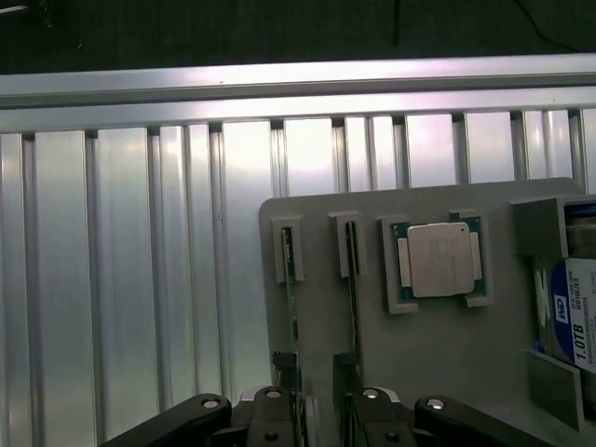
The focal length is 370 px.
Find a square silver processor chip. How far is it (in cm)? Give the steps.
Location: (441, 264)
Endpoints: (438, 223), (444, 296)
Span in pixels = √((444 − 438)² + (296 − 223)²) = 73 px
Real span ≈ 4.3 cm
Depth = focal length × real span ÷ span in pixels = 370 × 4.3 ÷ 73 = 21.8 cm
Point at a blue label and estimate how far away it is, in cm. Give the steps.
Location: (560, 289)
Endpoints: (556, 265), (564, 353)
Span in pixels = √((564 − 556)² + (353 − 265)²) = 88 px
Real span ≈ 5.0 cm
Depth = focal length × real span ÷ span in pixels = 370 × 5.0 ÷ 88 = 21.0 cm
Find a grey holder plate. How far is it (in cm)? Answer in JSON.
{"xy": [458, 348], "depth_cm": 22.8}
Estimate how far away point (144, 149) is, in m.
0.234
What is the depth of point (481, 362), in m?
0.228
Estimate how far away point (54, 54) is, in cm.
107.0
